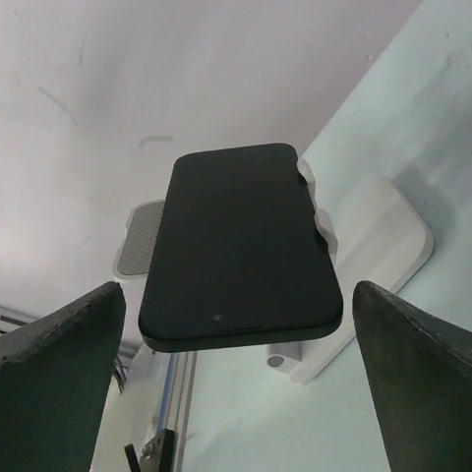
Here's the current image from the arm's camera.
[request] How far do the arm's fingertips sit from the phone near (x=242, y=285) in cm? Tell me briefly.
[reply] About 1.0 cm from the phone.
